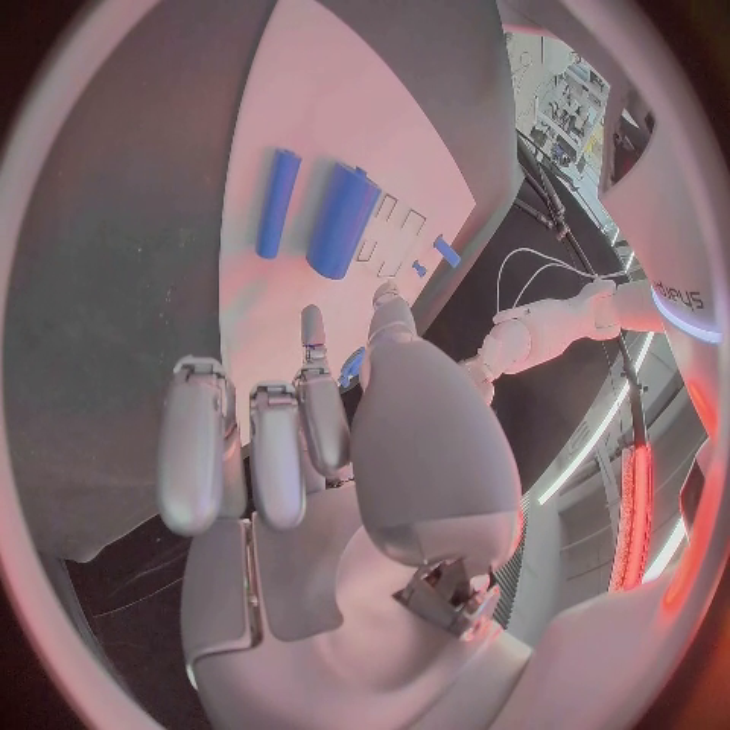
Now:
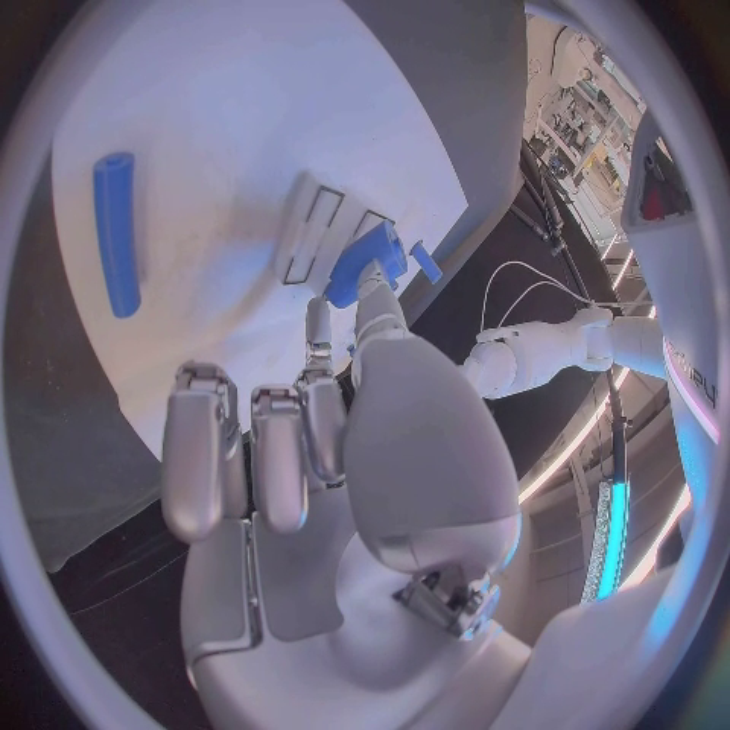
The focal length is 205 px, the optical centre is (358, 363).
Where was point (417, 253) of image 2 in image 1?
[439, 244]
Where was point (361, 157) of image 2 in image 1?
[403, 172]
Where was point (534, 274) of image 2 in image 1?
[542, 258]
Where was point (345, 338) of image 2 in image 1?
hidden
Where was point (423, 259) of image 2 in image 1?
[444, 249]
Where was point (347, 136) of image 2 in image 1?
[397, 159]
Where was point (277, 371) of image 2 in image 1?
[332, 344]
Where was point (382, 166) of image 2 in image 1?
[415, 178]
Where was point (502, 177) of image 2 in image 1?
[502, 174]
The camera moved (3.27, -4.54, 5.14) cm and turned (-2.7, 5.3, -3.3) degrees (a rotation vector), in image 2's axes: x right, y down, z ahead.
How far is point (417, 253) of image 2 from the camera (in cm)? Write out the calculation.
Same point in image 1: (439, 244)
Lens distortion: too large to triangulate
Depth ≈ 21.6 cm
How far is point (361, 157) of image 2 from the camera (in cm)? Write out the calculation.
Same point in image 1: (403, 172)
Lens distortion: too large to triangulate
Depth ≈ 9.5 cm
